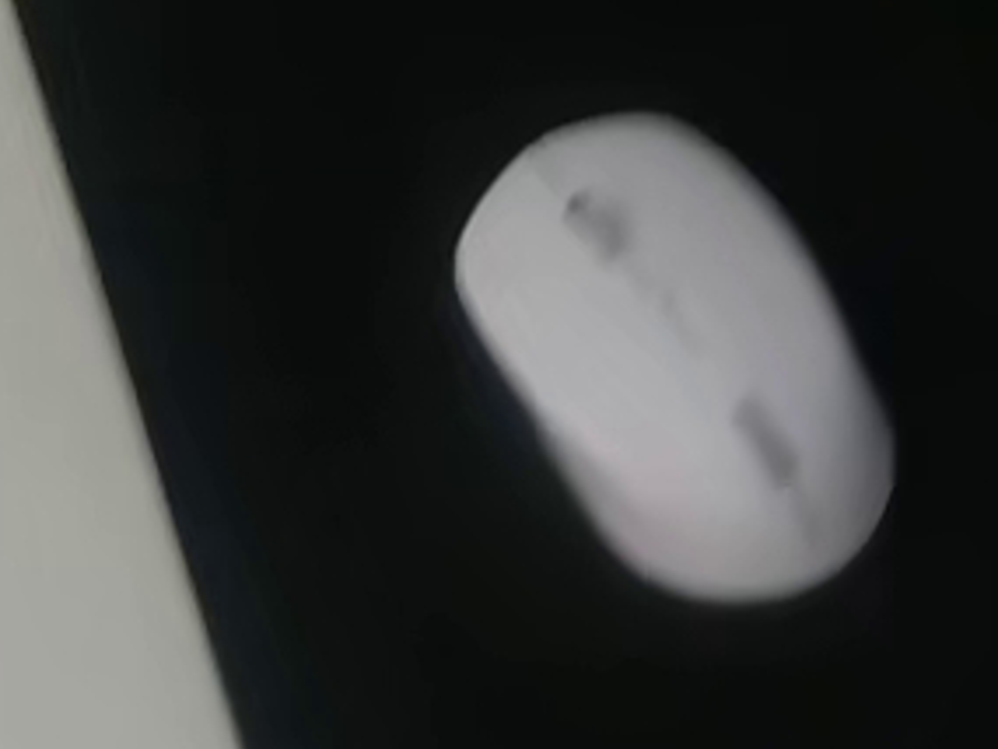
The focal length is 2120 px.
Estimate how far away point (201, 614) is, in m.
0.431
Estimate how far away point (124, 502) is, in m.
0.435
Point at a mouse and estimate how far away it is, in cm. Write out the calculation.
Position in the image: (646, 299)
Endpoints: (545, 138), (819, 582)
Apparent size = √((819 − 545)² + (582 − 138)²) = 522 px
Physical size ≈ 10.5 cm
Distance = focal length × physical size ÷ apparent size = 2120 × 10.5 ÷ 522 = 42.6 cm
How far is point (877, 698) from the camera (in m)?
0.429
